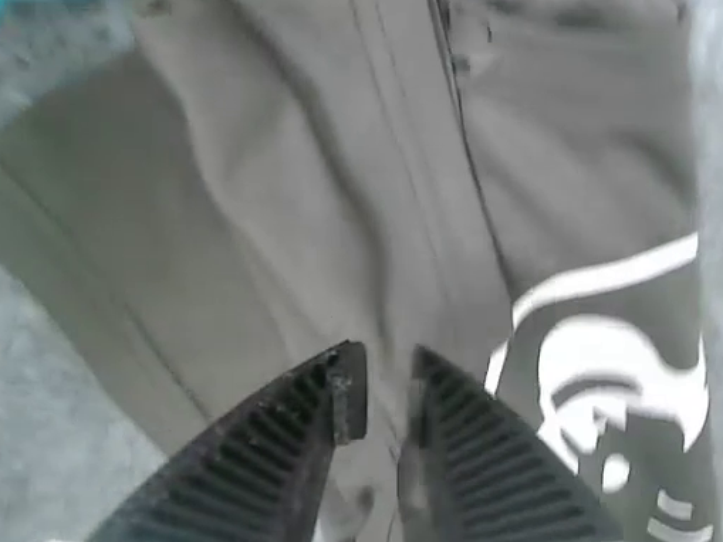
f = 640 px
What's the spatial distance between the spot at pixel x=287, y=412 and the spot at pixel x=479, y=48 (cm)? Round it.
The Euclidean distance from the spot at pixel x=287, y=412 to the spot at pixel x=479, y=48 measures 10 centimetres.

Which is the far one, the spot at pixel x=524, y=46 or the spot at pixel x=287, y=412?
In this photo, of the spot at pixel x=524, y=46 and the spot at pixel x=287, y=412, the more distant one is the spot at pixel x=524, y=46.

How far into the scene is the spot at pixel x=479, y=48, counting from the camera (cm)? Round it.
Seen from the camera, the spot at pixel x=479, y=48 lies at a depth of 16 centimetres.

